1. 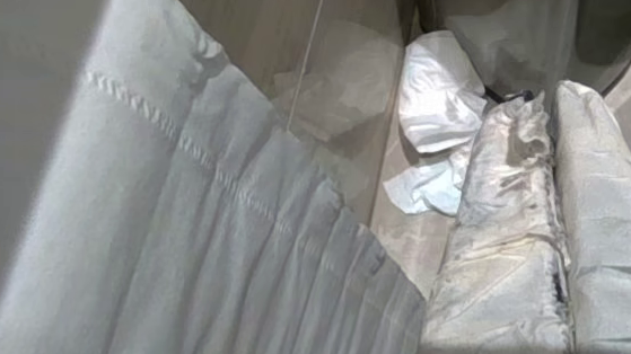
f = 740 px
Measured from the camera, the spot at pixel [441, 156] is 29 inches away.
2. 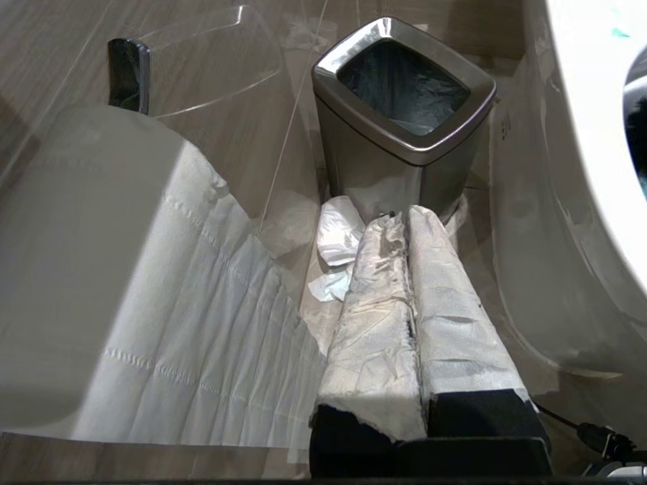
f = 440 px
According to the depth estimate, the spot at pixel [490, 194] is 32 inches from the camera.
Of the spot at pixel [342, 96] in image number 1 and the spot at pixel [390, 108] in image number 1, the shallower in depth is the spot at pixel [342, 96] in image number 1.
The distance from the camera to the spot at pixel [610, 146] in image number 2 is 14 inches.
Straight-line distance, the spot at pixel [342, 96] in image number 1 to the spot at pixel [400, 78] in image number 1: 8 inches.
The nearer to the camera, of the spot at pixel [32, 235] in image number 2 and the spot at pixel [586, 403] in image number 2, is the spot at pixel [32, 235] in image number 2.
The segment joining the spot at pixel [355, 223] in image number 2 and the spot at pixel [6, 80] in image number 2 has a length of 25 inches.
